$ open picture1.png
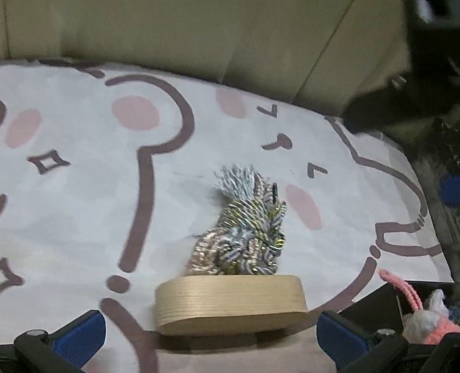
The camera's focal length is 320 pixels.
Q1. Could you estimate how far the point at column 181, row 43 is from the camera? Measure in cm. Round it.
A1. 31

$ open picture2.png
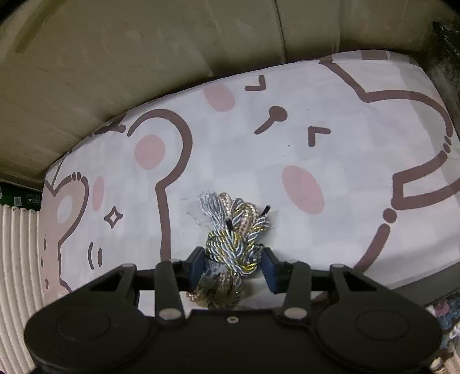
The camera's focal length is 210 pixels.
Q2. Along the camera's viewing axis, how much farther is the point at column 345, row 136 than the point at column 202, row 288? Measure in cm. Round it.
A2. 4

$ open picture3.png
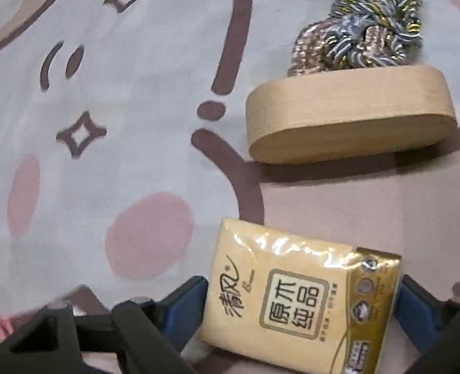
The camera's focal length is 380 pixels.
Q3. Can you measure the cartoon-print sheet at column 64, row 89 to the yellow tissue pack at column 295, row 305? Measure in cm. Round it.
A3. 20

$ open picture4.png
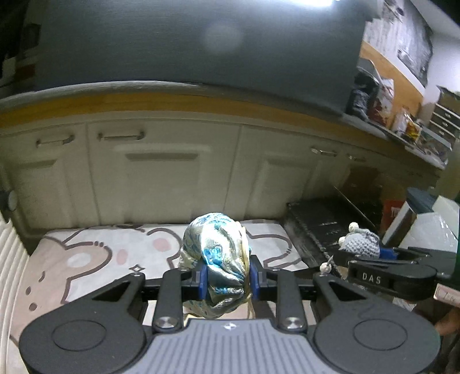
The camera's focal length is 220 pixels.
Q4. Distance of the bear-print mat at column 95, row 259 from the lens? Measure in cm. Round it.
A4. 42

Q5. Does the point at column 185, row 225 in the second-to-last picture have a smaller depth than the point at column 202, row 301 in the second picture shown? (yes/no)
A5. no

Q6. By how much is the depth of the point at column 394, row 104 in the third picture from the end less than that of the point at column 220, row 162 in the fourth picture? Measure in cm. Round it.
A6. 35

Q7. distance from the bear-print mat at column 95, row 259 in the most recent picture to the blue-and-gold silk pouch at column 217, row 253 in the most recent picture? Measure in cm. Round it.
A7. 43

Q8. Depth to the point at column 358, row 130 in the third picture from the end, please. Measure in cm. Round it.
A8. 17

